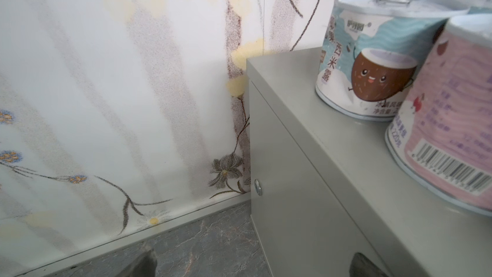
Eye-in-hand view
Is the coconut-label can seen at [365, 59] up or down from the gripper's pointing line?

Up

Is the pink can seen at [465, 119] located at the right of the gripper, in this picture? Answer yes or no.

Yes

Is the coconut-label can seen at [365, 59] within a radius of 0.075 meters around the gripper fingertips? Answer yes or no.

No

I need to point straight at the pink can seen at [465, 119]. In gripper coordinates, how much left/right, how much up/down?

3.6 inches to the right; 2.4 inches up

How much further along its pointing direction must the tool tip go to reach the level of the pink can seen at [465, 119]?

About 0.6 inches

